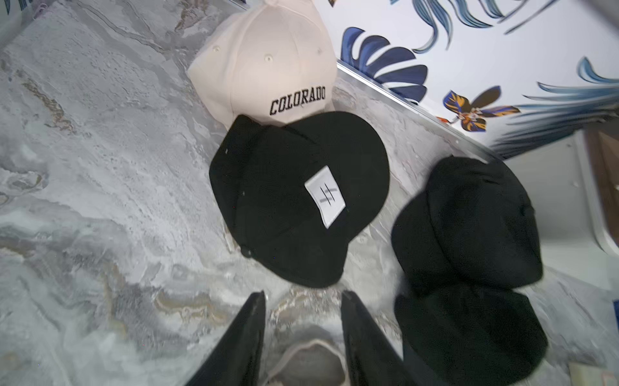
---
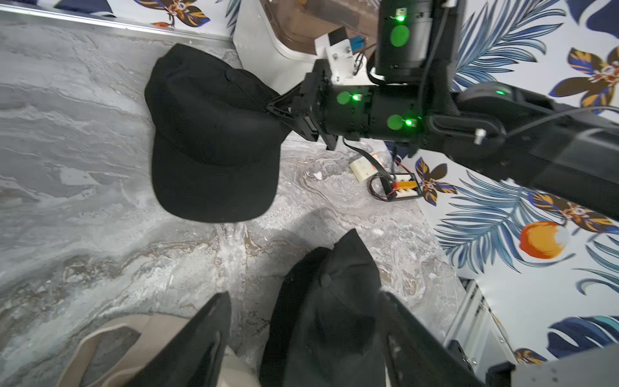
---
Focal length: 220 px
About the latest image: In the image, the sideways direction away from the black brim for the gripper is right.
